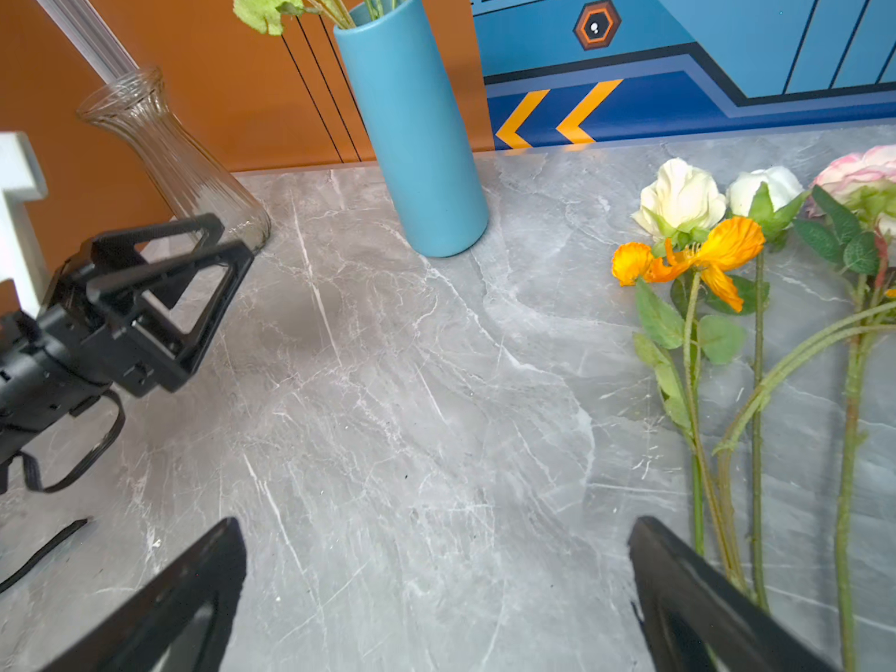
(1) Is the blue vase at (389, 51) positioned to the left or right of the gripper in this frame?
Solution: That's left.
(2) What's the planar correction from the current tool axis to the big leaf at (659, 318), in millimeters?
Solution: Move 163mm right and 41mm down.
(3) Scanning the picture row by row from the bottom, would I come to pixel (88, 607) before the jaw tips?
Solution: Yes.
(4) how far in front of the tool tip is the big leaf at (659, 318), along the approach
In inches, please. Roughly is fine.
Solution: 7in in the pointing direction.
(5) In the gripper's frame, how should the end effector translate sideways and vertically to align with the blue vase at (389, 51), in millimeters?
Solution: Shift 31mm left and 120mm up.
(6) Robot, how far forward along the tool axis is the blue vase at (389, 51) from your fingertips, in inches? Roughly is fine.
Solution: 11in more.
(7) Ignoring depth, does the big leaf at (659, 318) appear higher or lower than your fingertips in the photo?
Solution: The big leaf at (659, 318) is higher in the photo.
